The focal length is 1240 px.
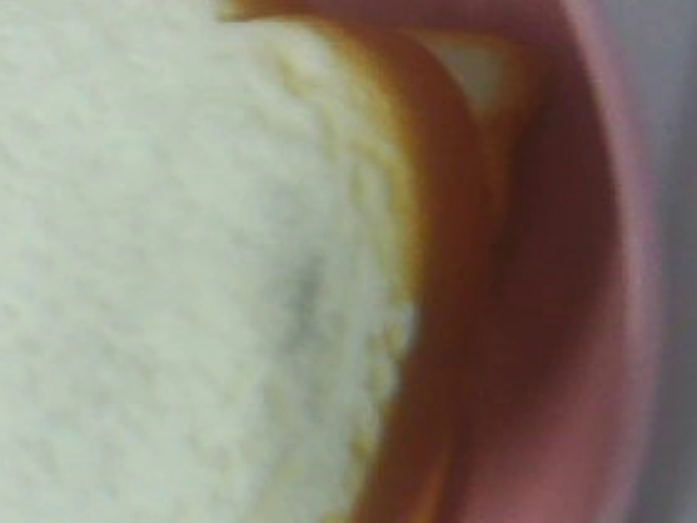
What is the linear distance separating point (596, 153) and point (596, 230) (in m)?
0.011

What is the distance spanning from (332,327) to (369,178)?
20 mm

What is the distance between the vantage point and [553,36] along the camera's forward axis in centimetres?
18.8

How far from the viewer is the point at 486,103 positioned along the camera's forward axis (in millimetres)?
186

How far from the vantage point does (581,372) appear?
7.47 inches

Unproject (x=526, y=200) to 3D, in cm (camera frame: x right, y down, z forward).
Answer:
(2.7, -0.9, 19.7)

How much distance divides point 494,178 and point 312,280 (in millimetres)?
38

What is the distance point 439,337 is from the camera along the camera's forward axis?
0.567 ft

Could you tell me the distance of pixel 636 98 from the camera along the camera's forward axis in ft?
0.664

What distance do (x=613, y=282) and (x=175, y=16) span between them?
7.3 cm

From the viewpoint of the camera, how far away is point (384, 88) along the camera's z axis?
0.162 metres

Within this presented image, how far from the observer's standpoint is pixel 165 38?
0.566 feet

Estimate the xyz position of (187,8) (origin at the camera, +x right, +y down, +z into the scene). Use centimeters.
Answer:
(-2.2, -3.5, 17.1)

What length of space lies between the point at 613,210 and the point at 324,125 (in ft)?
0.154

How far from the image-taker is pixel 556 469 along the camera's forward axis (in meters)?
0.193

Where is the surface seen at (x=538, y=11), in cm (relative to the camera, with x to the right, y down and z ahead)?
(2.8, -3.7, 18.9)

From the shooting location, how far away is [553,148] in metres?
0.194
